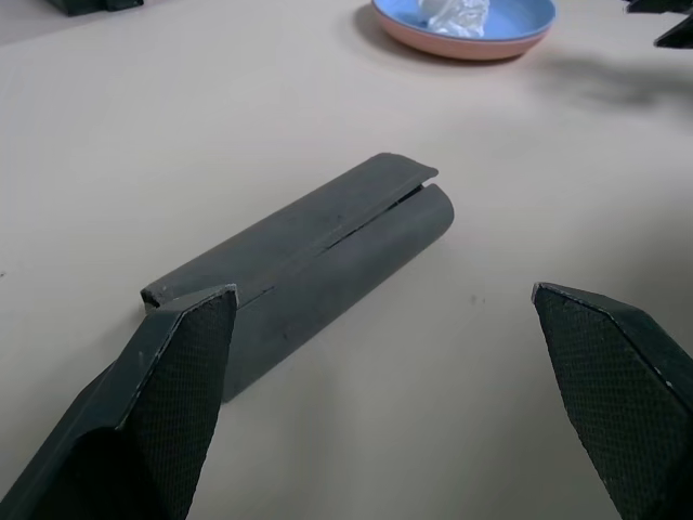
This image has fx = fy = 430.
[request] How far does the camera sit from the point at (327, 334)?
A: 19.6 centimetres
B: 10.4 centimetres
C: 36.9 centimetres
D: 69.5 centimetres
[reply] A
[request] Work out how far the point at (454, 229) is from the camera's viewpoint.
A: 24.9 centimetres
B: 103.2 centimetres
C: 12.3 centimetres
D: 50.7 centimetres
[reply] A
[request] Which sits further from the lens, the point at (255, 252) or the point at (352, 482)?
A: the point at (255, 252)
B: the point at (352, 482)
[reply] A
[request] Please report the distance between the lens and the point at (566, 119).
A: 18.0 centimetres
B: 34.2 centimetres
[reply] B
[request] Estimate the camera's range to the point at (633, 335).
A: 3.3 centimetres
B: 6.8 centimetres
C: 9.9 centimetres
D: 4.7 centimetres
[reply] B
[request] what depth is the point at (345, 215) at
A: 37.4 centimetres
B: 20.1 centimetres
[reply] B
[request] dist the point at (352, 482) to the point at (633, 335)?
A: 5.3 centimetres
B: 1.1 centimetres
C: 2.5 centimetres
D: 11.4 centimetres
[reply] D
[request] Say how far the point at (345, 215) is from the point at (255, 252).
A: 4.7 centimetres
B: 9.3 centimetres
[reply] A
